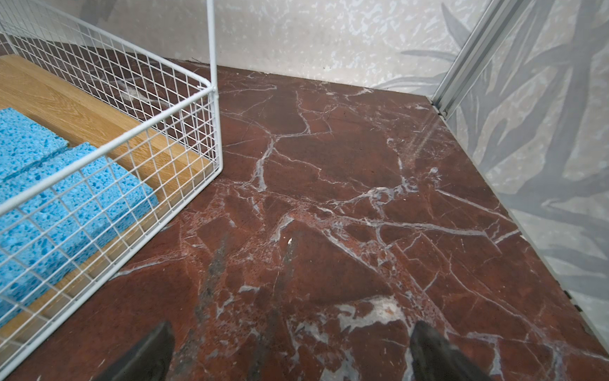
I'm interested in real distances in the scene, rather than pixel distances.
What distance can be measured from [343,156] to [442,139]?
0.166 metres

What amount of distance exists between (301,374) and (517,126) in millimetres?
412

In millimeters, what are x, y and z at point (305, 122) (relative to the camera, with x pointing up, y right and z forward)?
(82, 0, 310)

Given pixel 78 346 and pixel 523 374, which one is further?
pixel 523 374

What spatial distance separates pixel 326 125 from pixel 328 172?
0.081m

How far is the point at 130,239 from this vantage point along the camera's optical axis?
16.0cm

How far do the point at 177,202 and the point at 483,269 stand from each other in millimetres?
273

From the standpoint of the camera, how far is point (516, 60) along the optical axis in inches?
14.28

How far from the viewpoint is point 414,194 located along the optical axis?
26.6 cm

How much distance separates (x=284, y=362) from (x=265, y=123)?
234mm

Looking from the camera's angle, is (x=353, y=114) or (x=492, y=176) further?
(x=492, y=176)

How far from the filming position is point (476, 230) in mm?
251

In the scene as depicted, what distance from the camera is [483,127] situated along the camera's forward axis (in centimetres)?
40.5

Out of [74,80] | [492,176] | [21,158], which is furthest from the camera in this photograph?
[492,176]

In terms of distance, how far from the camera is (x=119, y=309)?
14.2 centimetres

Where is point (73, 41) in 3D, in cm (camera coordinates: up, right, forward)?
(21.5, -35.8, 34.8)

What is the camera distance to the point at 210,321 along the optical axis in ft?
0.490

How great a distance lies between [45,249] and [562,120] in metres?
0.504

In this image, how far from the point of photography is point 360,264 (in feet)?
0.652

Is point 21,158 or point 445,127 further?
point 445,127

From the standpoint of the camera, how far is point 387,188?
0.264m

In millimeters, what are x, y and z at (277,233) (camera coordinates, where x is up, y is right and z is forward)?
(-35, -24, 200)

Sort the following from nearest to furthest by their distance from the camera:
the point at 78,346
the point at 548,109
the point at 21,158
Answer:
the point at 78,346
the point at 21,158
the point at 548,109
